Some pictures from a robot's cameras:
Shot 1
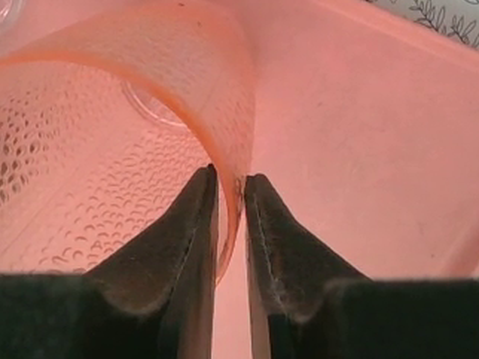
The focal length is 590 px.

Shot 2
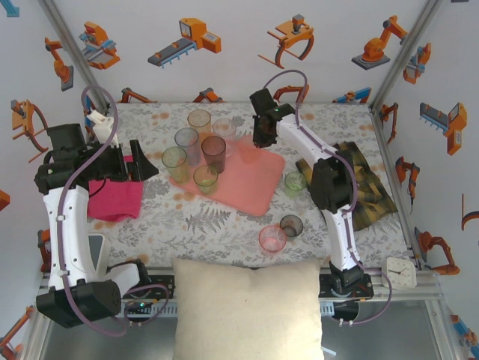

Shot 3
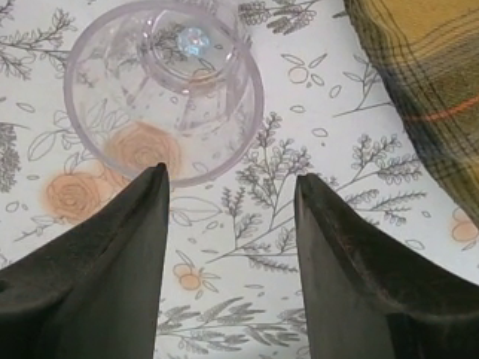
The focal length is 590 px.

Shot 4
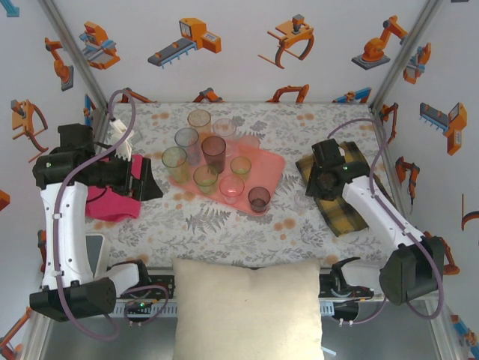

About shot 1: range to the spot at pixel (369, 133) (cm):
22.4
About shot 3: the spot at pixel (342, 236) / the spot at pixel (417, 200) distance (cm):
18.8
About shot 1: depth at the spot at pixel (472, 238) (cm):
23.8
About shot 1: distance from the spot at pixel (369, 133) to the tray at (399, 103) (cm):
1.6
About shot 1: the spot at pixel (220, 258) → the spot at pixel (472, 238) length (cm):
13.8
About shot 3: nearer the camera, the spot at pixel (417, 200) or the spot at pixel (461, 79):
spot at pixel (461, 79)
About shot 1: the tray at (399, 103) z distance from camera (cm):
21.7
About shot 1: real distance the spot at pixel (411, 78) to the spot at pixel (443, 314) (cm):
18.9
